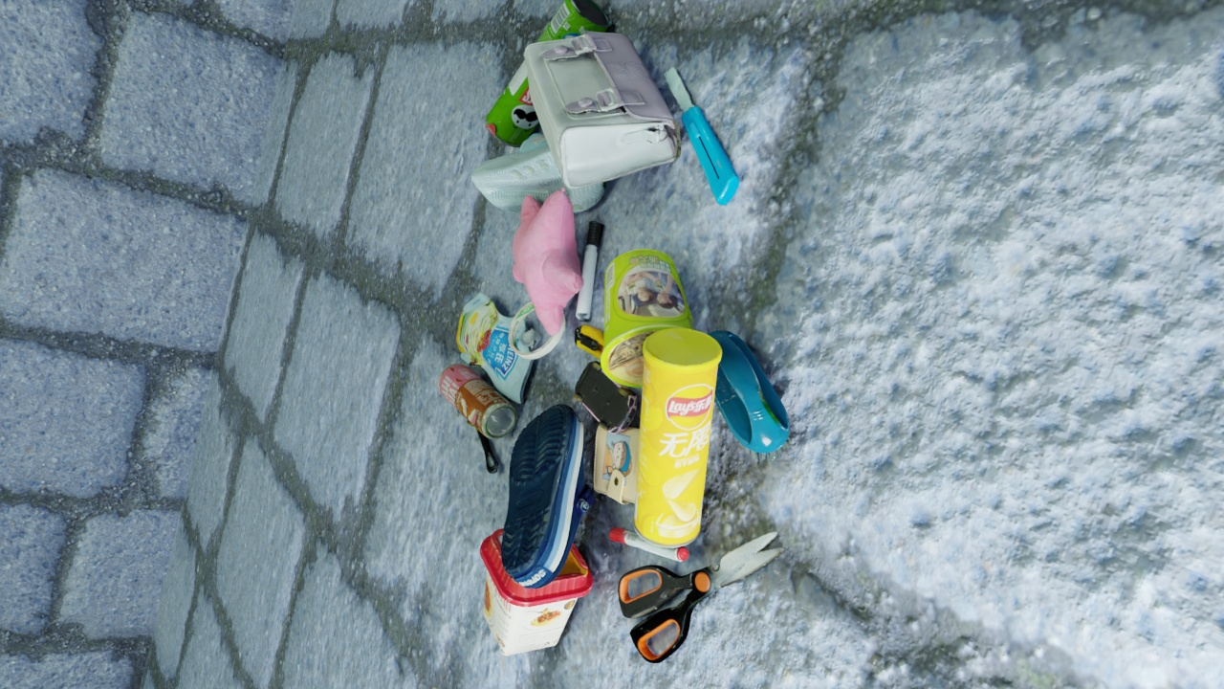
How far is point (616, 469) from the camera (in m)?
0.98
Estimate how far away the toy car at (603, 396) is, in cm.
102.8
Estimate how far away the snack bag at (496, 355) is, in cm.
126.8
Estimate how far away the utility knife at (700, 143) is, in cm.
99.1
